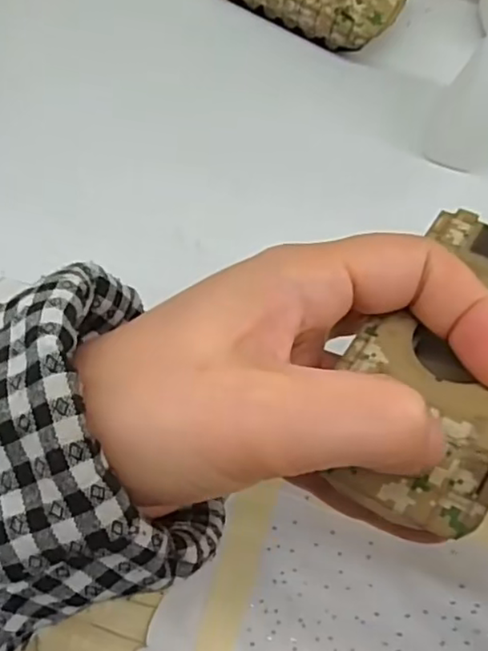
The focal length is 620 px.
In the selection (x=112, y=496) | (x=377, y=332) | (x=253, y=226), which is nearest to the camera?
(x=112, y=496)

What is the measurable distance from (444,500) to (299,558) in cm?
10.8

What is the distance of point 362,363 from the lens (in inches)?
6.90

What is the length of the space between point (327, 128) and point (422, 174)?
0.173ft

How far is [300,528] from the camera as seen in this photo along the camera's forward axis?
0.820ft

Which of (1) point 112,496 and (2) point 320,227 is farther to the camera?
(2) point 320,227

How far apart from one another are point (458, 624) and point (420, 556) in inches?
1.14

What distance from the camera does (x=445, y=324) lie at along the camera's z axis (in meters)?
0.173

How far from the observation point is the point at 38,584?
127 millimetres

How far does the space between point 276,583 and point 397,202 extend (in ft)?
0.634

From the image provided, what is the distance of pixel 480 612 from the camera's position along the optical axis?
0.248 m

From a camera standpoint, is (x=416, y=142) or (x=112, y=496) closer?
(x=112, y=496)

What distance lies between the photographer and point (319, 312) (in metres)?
0.163

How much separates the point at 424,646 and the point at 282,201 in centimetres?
21.1

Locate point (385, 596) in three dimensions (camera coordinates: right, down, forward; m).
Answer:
(0.055, 0.110, 0.245)

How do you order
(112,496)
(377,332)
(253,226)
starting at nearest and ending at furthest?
(112,496) < (377,332) < (253,226)

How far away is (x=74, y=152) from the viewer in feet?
0.965

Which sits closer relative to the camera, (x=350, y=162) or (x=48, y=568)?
(x=48, y=568)

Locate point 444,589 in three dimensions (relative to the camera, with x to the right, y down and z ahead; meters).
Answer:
(0.079, 0.108, 0.249)

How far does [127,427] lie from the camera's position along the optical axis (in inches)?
5.22

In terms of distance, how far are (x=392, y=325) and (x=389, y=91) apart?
191 millimetres

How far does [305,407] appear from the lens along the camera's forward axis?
0.410 feet

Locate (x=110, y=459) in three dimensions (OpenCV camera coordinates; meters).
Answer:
(-0.030, 0.030, 0.131)
